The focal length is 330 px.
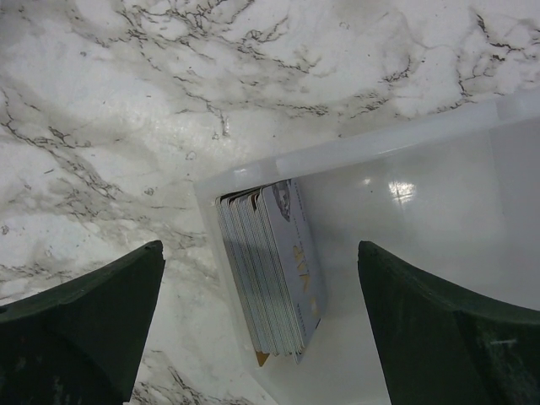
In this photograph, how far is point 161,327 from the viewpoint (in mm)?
247

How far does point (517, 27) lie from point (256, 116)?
154mm

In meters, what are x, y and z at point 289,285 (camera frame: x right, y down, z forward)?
(0.009, 0.041, 0.170)

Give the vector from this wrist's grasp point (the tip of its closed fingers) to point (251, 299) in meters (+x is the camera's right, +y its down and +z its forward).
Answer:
(-0.005, 0.030, 0.023)

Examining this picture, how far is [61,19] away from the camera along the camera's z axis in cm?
22.4

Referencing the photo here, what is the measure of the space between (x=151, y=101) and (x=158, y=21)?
5.1cm

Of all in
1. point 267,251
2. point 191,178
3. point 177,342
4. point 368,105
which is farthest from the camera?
point 177,342

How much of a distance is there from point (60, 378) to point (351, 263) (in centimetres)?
17.1

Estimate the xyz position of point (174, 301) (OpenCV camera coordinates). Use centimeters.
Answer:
(-7.2, 7.1, 24.2)

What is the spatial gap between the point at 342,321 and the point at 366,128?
128mm

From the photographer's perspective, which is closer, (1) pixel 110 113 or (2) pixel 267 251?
(2) pixel 267 251

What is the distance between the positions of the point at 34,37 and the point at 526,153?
32.9 centimetres

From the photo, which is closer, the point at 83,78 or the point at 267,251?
the point at 267,251

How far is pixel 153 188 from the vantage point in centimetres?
23.1

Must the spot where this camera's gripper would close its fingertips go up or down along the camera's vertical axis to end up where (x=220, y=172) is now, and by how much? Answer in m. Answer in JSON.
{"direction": "up", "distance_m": 0.041}

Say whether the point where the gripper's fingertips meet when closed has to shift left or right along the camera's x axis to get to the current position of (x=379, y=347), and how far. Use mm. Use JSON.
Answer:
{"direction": "right", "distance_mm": 45}

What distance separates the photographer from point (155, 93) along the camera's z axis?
22.1 centimetres

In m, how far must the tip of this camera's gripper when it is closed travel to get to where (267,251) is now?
0.019

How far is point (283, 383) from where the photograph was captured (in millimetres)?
237

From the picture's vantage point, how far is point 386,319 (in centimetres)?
11.2

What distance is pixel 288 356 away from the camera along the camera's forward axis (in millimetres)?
174

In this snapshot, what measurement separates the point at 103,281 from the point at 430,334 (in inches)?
3.59

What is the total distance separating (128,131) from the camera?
0.228 m

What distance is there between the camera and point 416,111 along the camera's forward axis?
0.195 meters

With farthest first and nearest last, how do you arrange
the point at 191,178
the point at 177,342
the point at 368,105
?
the point at 177,342 → the point at 191,178 → the point at 368,105

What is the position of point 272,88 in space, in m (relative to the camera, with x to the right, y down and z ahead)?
(0.000, -0.073, 0.207)

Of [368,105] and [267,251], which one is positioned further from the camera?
[368,105]
